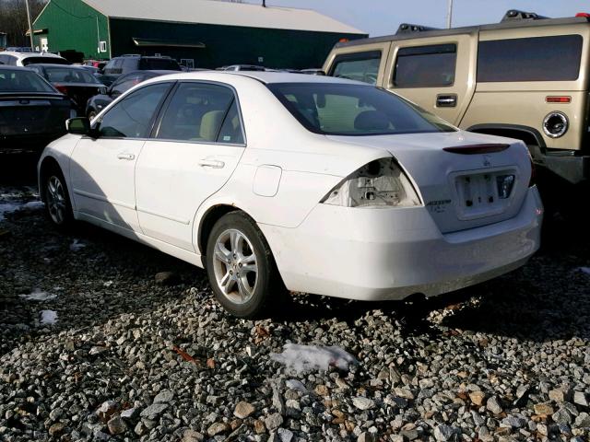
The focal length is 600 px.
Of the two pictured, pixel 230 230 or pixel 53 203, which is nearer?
pixel 230 230

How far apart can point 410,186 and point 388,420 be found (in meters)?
1.18

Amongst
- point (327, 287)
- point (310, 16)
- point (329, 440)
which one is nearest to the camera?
point (329, 440)

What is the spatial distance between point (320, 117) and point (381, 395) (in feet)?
5.70

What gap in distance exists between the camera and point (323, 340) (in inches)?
142

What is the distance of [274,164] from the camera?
349 centimetres

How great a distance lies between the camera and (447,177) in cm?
325

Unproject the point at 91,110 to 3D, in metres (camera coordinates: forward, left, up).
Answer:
(13.24, 4.47, 2.45)

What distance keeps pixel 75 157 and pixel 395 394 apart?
146 inches

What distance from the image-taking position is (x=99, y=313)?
3.99 metres

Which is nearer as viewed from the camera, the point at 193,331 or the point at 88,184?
the point at 193,331

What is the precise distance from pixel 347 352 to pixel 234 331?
2.32 ft

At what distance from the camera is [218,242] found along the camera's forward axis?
388 centimetres

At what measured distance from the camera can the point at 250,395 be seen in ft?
9.84

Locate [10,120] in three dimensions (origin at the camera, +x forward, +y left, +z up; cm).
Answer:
(795, 376, 133)

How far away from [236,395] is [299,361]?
1.55 feet

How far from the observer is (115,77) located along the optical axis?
2062cm

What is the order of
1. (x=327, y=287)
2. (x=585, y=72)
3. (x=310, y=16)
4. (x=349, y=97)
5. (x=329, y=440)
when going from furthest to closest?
(x=310, y=16)
(x=585, y=72)
(x=349, y=97)
(x=327, y=287)
(x=329, y=440)

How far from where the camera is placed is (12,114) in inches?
314

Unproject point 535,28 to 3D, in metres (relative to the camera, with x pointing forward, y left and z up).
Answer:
(5.56, -2.22, 1.78)

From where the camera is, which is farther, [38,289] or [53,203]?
[53,203]

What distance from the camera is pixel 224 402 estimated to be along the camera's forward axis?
2932 millimetres

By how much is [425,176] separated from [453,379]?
109 cm
